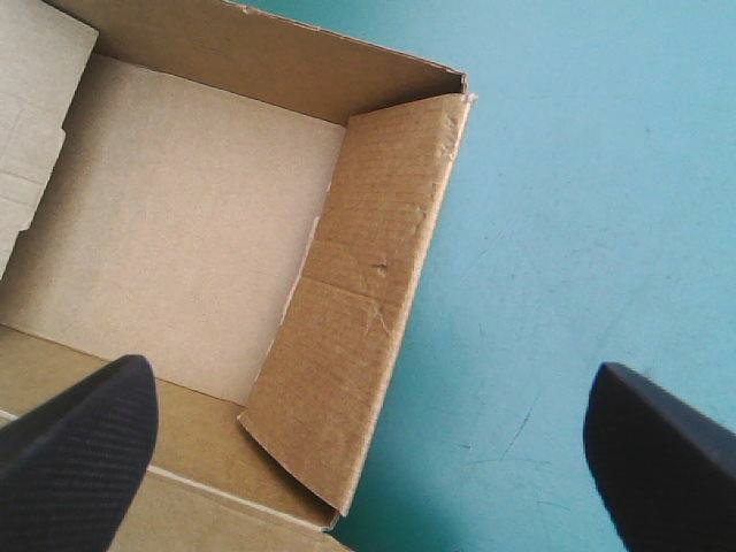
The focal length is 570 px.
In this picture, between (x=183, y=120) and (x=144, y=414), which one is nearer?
(x=144, y=414)

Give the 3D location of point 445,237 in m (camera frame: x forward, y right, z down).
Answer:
(0.337, 0.047, -0.007)

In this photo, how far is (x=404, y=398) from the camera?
325mm

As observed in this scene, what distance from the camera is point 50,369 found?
286mm

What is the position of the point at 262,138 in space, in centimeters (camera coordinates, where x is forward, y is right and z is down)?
(34.4, -6.3, -6.7)

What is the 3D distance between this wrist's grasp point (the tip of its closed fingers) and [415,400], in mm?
211

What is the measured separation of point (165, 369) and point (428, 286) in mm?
161

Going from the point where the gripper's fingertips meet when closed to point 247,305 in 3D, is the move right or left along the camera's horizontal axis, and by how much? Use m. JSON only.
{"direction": "left", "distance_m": 0.072}

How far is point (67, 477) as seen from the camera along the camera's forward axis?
0.293ft

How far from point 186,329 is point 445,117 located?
0.20 metres

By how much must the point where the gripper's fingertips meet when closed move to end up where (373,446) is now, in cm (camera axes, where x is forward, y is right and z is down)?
(20.0, 0.2, 8.0)

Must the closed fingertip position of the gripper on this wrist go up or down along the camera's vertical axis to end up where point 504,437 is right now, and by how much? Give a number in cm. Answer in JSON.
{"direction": "down", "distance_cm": 7.3}

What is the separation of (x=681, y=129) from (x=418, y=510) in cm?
26.9

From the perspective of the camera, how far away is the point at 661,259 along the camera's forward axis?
1.085 feet

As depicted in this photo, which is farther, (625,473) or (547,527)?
(547,527)

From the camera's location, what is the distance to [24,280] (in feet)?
1.10

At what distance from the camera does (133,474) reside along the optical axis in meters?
0.11

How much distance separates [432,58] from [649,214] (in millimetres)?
159

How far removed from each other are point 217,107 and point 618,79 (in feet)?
0.80

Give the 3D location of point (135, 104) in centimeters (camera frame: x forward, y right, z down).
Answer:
(34.5, -14.0, -8.8)

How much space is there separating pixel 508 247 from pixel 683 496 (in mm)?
251

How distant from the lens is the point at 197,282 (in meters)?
0.34

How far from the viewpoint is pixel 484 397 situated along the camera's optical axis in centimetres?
32.4

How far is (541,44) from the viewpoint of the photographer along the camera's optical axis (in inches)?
13.83

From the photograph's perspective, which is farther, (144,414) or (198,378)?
(198,378)
